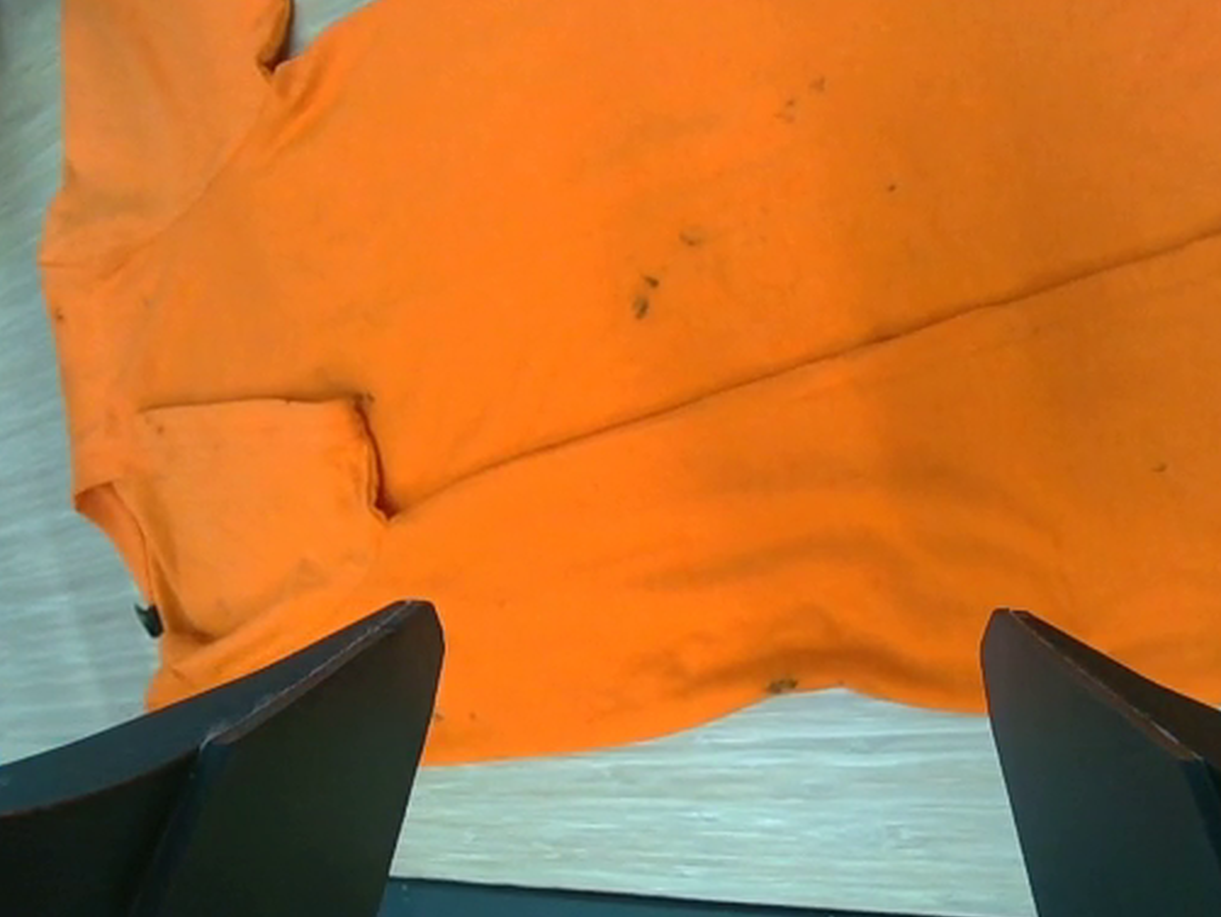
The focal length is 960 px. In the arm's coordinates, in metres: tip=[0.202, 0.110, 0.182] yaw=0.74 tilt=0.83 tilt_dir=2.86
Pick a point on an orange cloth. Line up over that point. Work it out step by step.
Orange cloth: pixel (726, 312)
Going straight down, the gripper lands at: (986, 481)
Offset right in the picture ≈ -0.091 m
Offset up in the picture ≈ 0.050 m
Picture right, in the arm's axes = (cos(yaw), sin(yaw)) = (cos(0.74), sin(0.74)) = (0.738, 0.674)
Picture up, in the arm's axes = (-sin(yaw), cos(yaw)) = (-0.674, 0.738)
Move = offset right × picture right + offset up × picture up = -0.091 × (0.738, 0.674) + 0.050 × (-0.674, 0.738) = (-0.101, -0.024) m
New position = tip + move = (0.202, 0.110) + (-0.101, -0.024) = (0.101, 0.086) m
Length of the move = √((-0.101)² + (-0.024)²) = 0.104 m
Lined up before the move (within 0.02 m)? 0.104 ≥ 0.02, so no
